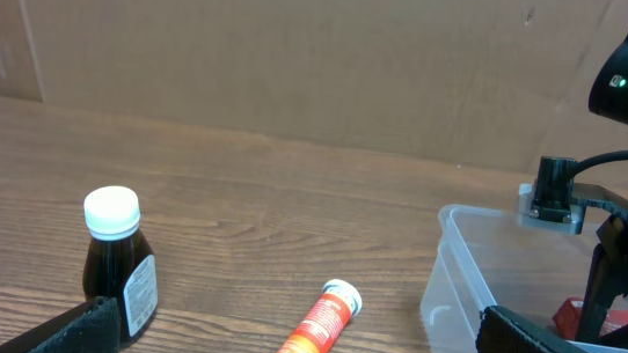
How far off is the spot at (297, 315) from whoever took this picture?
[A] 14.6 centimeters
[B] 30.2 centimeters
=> [B] 30.2 centimeters
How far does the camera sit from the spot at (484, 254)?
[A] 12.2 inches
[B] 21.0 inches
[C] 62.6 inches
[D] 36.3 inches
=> [A] 12.2 inches
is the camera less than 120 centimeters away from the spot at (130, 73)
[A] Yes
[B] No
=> [A] Yes
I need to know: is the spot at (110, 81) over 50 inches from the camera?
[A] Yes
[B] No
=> [B] No
